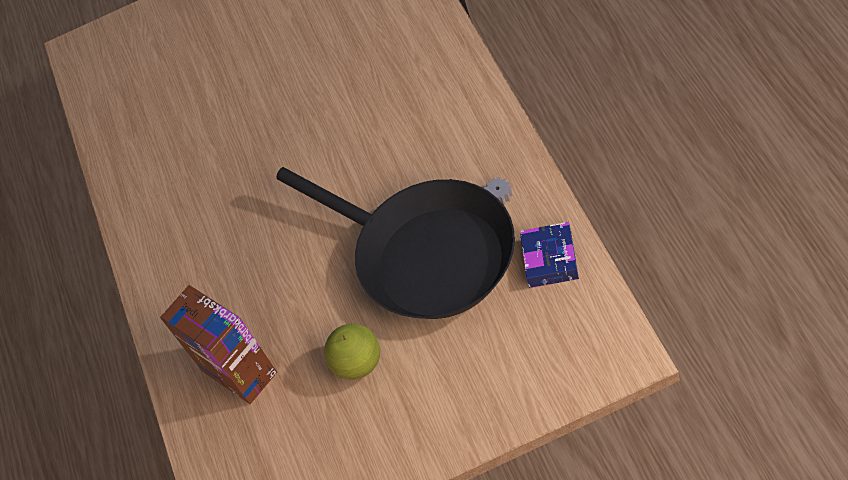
Question: Let me know the depth of the box @ (219,343).
Answer: Depth: 1.84m.

Question: Let me know the depth of the gear @ (500,189).
Answer: Depth: 2.05m.

Question: Let me know the depth of the point at (230,347).
Answer: Depth: 1.87m.

Question: Let me know the depth of the pan @ (426,245).
Answer: Depth: 2.05m.

Question: Let me know the depth of the point at (756,251).
Answer: Depth: 2.89m.

Question: Let me know the depth of the point at (397,269).
Answer: Depth: 2.03m.

Question: How far off is the point at (415,218) from whoever took this picture?
Answer: Estimated at 2.08m.

Question: 4.8m: is the point at (399,287) farther than that from the camera? Reply YES or NO.
Answer: NO

